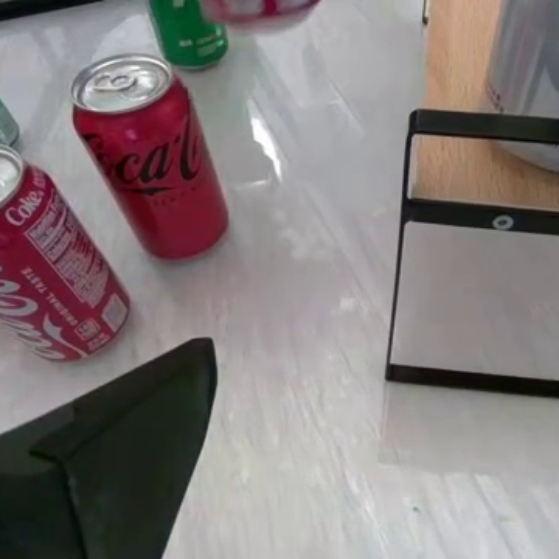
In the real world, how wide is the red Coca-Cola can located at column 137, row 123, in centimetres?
6.0 centimetres
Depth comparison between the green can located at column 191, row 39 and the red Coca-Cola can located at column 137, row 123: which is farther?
the green can
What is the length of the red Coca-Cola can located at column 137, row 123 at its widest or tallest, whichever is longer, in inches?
4.9 inches
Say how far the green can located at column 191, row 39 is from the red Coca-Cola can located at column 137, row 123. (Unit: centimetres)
24.2 centimetres
